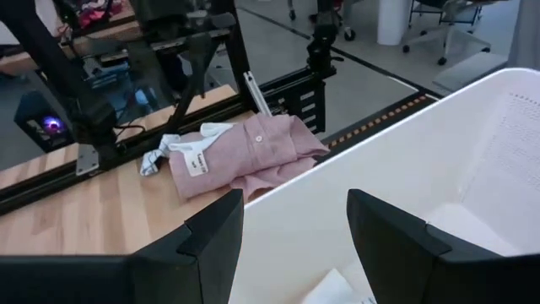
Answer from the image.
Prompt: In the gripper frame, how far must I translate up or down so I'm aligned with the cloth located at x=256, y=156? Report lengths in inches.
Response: down 4.9

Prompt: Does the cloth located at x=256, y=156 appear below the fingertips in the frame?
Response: no

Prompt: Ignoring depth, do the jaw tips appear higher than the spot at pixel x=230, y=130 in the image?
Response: no

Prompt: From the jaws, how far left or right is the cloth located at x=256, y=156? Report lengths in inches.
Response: left 1.7

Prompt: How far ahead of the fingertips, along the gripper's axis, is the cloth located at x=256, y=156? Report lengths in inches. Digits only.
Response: 15.4

